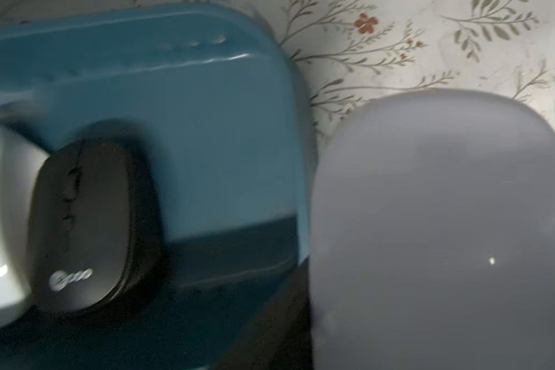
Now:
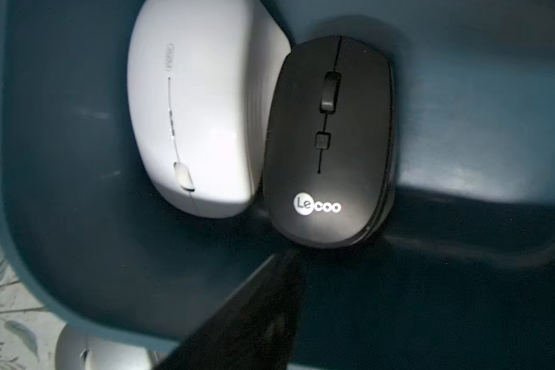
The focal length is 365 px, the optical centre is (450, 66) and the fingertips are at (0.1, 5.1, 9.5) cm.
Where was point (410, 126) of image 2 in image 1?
[167, 193]
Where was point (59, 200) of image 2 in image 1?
out of view
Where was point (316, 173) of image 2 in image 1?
[65, 251]
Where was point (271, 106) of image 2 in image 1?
[29, 213]
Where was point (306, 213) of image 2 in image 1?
[61, 288]
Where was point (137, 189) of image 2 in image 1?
out of view
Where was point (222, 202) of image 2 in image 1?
out of view
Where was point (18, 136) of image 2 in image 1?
out of view
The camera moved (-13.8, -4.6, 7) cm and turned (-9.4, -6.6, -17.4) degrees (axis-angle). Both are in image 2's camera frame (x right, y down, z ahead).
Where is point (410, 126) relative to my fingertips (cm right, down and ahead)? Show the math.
In image 1: (167, 193)
Lens distortion: small
With the camera's turn undone = (167, 193) rotated by (9.4, 6.6, 17.4) degrees = (221, 48)
Disparity in x = 221 - 410 = -189 px
Pixels from centre = 221 - 450 = -229 px
Depth = (focal length * move right - pixels from centre * move ahead) / disparity = (365 * (-13.8) - (-229) * 7) / (-189) = (-5037 - (-1603)) / (-189) = -3434 / (-189) = 18.2 cm
Right of the camera ≈ -2.0 cm
Down from the camera ≈ 2.8 cm
Offset = (right, down, depth) - fingertips = (-2.0, 2.8, 18.2) - (0.1, 5.1, 9.5) = (-2.1, -2.3, 8.7) cm
Is that point where the fingertips would close? no
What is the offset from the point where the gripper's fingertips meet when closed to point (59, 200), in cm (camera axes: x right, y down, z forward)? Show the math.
In image 1: out of view, so can't triangulate
Depth ≈ 14.3 cm
Right of the camera ≈ -15.4 cm
Down from the camera ≈ 4.9 cm
Offset = (right, down, depth) - fingertips = (-15.4, 4.9, 14.3) - (0.1, 5.1, 9.5) = (-15.5, -0.2, 4.8) cm
Is that point where the fingertips would close? no
